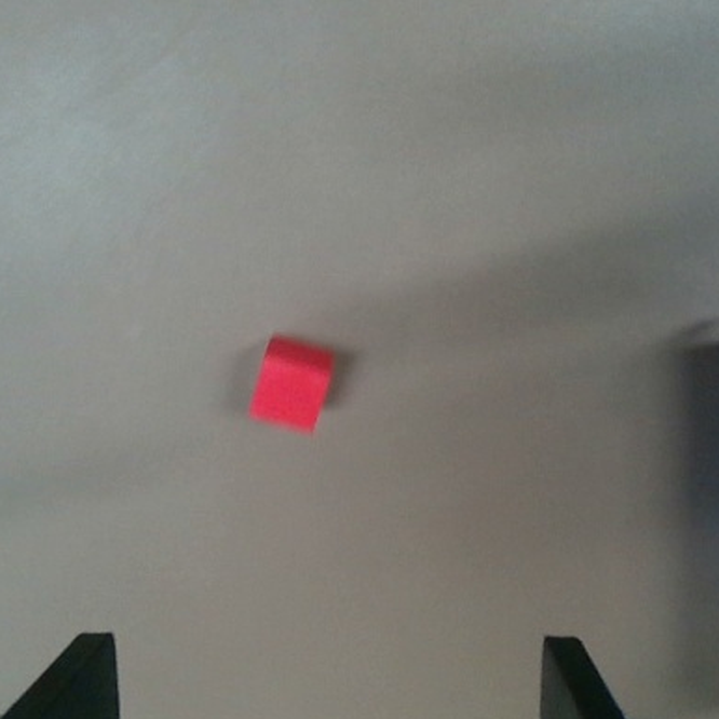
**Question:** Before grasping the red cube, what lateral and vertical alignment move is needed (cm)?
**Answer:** 2.8cm left, then 6.5cm up

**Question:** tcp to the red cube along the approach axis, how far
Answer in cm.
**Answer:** 19.8cm

